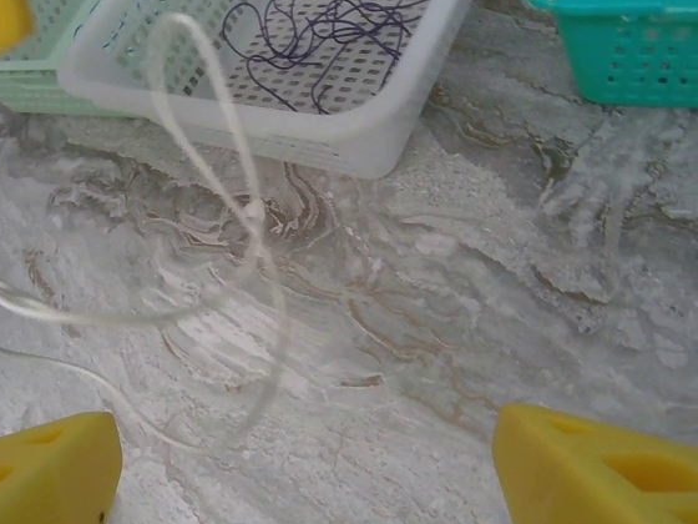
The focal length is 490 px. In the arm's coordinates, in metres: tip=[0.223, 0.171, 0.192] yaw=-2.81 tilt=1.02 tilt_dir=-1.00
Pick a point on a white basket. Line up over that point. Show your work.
White basket: pixel (358, 140)
Spot straight below the gripper: (440, 491)
Offset right in the picture: about -0.001 m
Offset up in the picture: about 0.139 m
Picture right, in the arm's axes = (cos(yaw), sin(yaw)) = (cos(-2.81), sin(-2.81)) = (-0.946, -0.326)
Picture up, in the arm's axes = (-sin(yaw), cos(yaw)) = (0.326, -0.946)
Move = offset right * picture right + offset up * picture up = -0.001 * (-0.946, -0.326) + 0.139 * (0.326, -0.946) = (0.046, -0.131) m
Goal = tip + move = (0.223, 0.171) + (0.046, -0.131) = (0.269, 0.040) m
Distance to move = sqrt(0.046^2 + (-0.131)^2) = 0.139 m
Lined up before moving (within 0.02 m)? 0.139 >= 0.02, so no
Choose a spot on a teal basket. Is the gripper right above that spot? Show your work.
Teal basket: pixel (630, 34)
Spot straight below the gripper: (440, 491)
Offset right in the picture: about 0.125 m
Offset up in the picture: about 0.178 m
Picture right, in the arm's axes = (cos(yaw), sin(yaw)) = (cos(-2.81), sin(-2.81)) = (-0.946, -0.326)
Picture up, in the arm's axes = (-sin(yaw), cos(yaw)) = (0.326, -0.946)
Move = offset right * picture right + offset up * picture up = 0.125 * (-0.946, -0.326) + 0.178 * (0.326, -0.946) = (-0.060, -0.209) m
Goal = tip + move = (0.223, 0.171) + (-0.060, -0.209) = (0.163, -0.038) m
Distance to move = sqrt((-0.060)^2 + (-0.209)^2) = 0.217 m
Lined up (within 0.02 m)? 0.217 >= 0.02, so no
